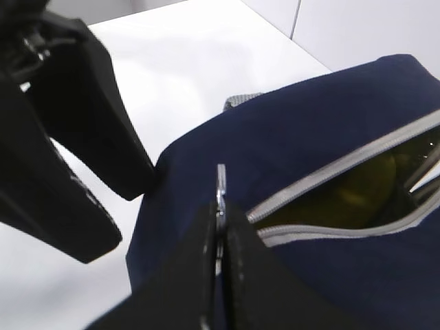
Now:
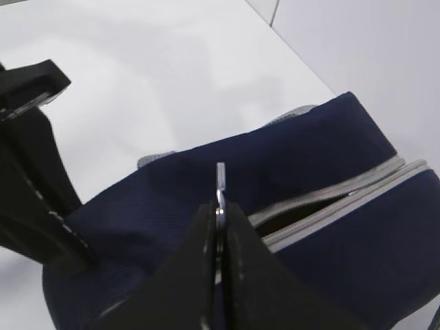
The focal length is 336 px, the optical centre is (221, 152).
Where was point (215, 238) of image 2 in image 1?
on the gripper
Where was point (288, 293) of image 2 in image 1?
on the gripper
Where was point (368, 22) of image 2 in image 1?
[390, 25]
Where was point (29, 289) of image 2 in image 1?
[71, 305]
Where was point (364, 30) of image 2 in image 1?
[387, 34]
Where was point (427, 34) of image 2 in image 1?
out of view
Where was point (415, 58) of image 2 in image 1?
out of view
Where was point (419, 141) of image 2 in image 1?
out of view
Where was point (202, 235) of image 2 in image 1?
on the gripper
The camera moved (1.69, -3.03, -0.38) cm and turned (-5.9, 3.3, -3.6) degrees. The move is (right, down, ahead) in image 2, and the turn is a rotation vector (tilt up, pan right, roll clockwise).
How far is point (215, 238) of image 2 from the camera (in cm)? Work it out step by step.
Match in image 1: it moves with the camera, so can't triangulate
Depth by eye: about 9.5 cm
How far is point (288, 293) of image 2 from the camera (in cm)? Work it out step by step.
Match in image 1: it moves with the camera, so can't triangulate
Depth by eye: about 6.7 cm
